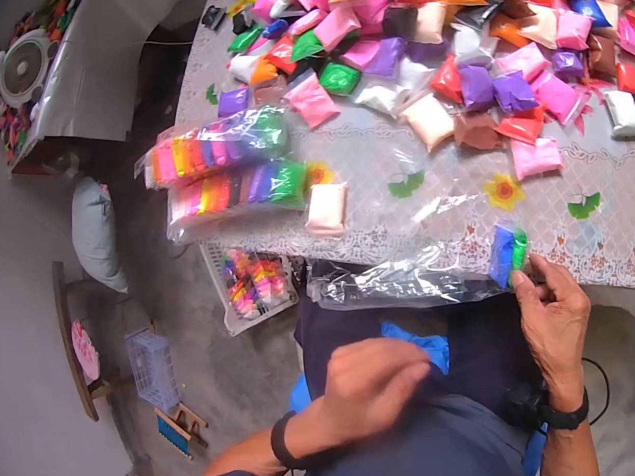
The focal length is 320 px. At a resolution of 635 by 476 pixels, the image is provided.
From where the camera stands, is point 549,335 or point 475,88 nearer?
point 549,335

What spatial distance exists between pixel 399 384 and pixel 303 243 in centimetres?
25.3

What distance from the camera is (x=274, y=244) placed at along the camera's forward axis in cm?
47.6

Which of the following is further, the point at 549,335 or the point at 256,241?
the point at 256,241

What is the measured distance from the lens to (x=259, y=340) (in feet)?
4.155

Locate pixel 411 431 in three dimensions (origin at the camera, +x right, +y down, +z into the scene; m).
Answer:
(0.105, 0.248, 0.340)

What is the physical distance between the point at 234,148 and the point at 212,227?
0.167 m

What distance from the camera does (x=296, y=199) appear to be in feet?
1.389

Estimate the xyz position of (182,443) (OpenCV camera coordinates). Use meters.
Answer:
(-0.807, 1.045, 1.340)

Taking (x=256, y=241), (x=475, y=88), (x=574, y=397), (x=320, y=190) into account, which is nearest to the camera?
(x=574, y=397)

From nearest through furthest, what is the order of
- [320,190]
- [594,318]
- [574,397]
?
[574,397] → [320,190] → [594,318]

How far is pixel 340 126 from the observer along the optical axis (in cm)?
41.8

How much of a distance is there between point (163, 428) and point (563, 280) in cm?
187.8

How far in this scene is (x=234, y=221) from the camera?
0.505m

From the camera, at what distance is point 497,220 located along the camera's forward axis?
13.34 inches

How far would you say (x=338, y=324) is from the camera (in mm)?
489

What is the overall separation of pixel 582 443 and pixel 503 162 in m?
0.356

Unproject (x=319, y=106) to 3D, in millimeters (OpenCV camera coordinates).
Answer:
(-5, -179, 413)

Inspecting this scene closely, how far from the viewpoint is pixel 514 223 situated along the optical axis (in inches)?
12.90

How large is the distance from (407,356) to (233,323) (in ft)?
3.202

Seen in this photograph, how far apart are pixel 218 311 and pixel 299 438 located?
3.782 ft

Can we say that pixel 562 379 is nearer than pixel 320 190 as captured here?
Yes

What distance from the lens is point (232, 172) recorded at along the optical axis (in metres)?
0.462
